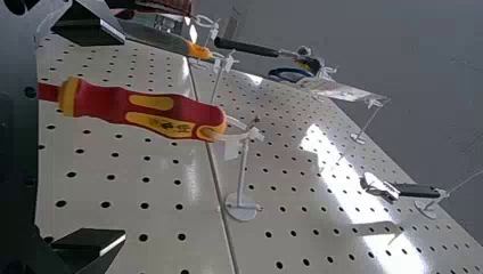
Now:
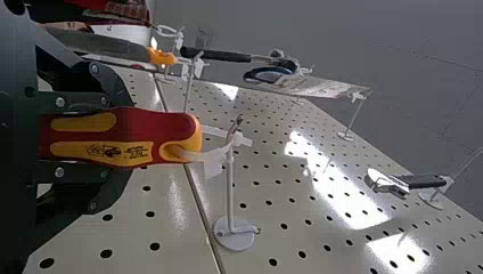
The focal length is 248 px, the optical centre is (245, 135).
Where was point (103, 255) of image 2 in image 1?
[142, 206]
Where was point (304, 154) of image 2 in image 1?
[313, 151]
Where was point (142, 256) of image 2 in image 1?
[170, 212]
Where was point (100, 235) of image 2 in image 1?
[140, 192]
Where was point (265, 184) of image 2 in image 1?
[273, 172]
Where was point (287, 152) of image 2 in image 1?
[298, 146]
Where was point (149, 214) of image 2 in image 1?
[177, 182]
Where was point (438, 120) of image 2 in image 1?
[463, 133]
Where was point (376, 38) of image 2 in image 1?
[414, 39]
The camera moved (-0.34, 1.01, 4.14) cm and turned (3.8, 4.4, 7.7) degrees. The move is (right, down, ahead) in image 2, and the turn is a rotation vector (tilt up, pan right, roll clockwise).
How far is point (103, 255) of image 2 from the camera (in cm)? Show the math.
Same point in image 1: (142, 206)
Lens distortion: small
With the camera's turn undone = (142, 206) rotated by (-3.8, -4.4, -7.7) degrees = (129, 242)
Disparity in x = 129 − 103 = 26 px
Pixels from centre = 129 − 245 = -116 px
Depth = (focal length × move right − pixels from centre × move ahead) ÷ disparity = (248 × (-0.34) − (-116) × 4.14) ÷ 26 = (-84.32 − (-480.24)) ÷ 26 = 395.92 ÷ 26 = 15.2 cm
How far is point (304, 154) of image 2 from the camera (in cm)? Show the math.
Same point in image 1: (313, 151)
Lens distortion: small
With the camera's turn undone = (313, 151) rotated by (-3.8, -4.4, -7.7) degrees = (296, 159)
Disparity in x = 296 − 304 = -8 px, too small to triangulate
Estimated depth ≈ 36.3 cm
